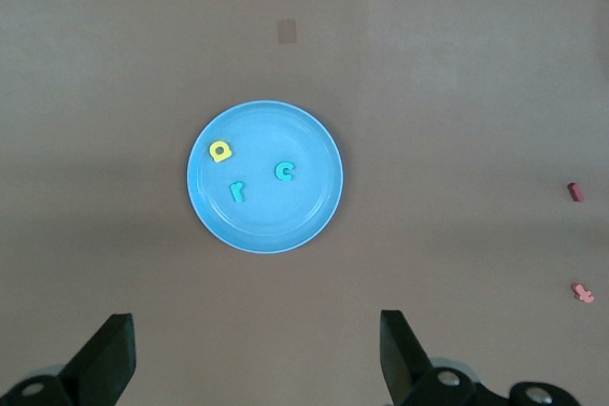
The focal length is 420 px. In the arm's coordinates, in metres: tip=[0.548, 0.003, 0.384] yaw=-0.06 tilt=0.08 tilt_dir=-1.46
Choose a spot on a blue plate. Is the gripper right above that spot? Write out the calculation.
Blue plate: at (265, 165)
Spot straight below the gripper: (274, 163)
Offset right in the image ≈ -0.012 m
Offset up in the image ≈ -0.003 m
Image right, in the arm's axes = (cos(yaw), sin(yaw)) = (cos(-0.06), sin(-0.06)) = (0.998, -0.060)
Image up, in the arm's axes = (-sin(yaw), cos(yaw)) = (0.060, 0.998)
Move = offset right * image right + offset up * image up = -0.012 * (0.998, -0.060) + (-0.003) * (0.060, 0.998) = (-0.012, -0.002) m
Goal = tip + move = (0.548, 0.003) + (-0.012, -0.002) = (0.536, 0.001) m
Length of the move = sqrt((-0.012)^2 + (-0.002)^2) = 0.012 m
Lined up (within 0.02 m)? 0.012 < 0.02, so yes
